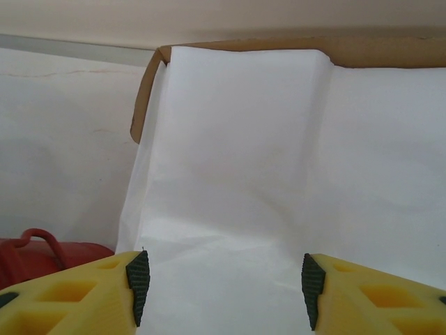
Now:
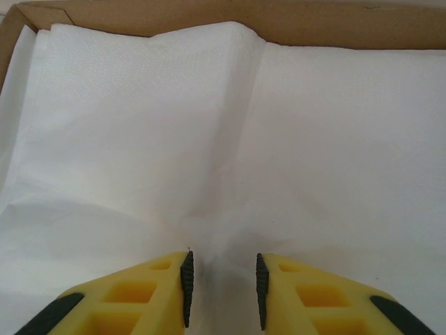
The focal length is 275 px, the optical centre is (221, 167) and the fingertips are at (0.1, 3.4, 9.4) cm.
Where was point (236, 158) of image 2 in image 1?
[316, 155]
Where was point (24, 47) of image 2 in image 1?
[159, 75]
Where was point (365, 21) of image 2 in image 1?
[417, 48]
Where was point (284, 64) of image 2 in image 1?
[349, 82]
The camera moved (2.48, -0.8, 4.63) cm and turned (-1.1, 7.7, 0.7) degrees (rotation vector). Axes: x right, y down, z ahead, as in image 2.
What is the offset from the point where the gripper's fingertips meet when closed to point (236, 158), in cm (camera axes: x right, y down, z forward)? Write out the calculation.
Match in image 1: (316, 155)
Lens distortion: small
With the camera's turn undone = (316, 155) rotated by (1.1, -7.7, -0.7) degrees = (276, 149)
Shift in x = 276 - 236 = 40 px
Pixels from centre = 276 - 221 = 55 px
Depth = (focal length × move right - pixels from centre × move ahead) / shift = (275 × 2.48 - 55 × 4.63) / 40 = (682 - 254.65) / 40 = 427.35 / 40 = 10.7 cm
Right of the camera = (x - centre x) × depth / focal length = (236 - 221) × 10.7 / 275 = 0.6 cm
Down from the camera = (y - centre y) × depth / focal length = (158 - 167) × 10.7 / 275 = -0.4 cm
Offset = (right, down, depth) - fingertips = (0.6, -0.4, 10.7) - (0.1, 3.4, 9.4) = (0.5, -3.8, 1.3) cm
Between the fingers? no
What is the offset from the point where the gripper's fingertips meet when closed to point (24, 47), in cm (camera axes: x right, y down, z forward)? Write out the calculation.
Match in image 1: (159, 75)
Lens distortion: small
With the camera's turn undone = (159, 75) rotated by (1.1, -7.7, -0.7) degrees = (117, 66)
Shift in x = 117 - 24 = 93 px
Pixels from centre = 117 - 221 = -104 px
Depth = (focal length × move right - pixels from centre × move ahead) / shift = (275 × 2.48 - (-104) × 4.63) / 93 = (682 - (-481.52)) / 93 = 1163.52 / 93 = 12.5 cm
Right of the camera ≈ -9.1 cm
Down from the camera ≈ -5.5 cm
Offset = (right, down, depth) - fingertips = (-9.1, -5.5, 12.5) - (0.1, 3.4, 9.4) = (-9.2, -8.9, 3.1) cm
Between the fingers? no
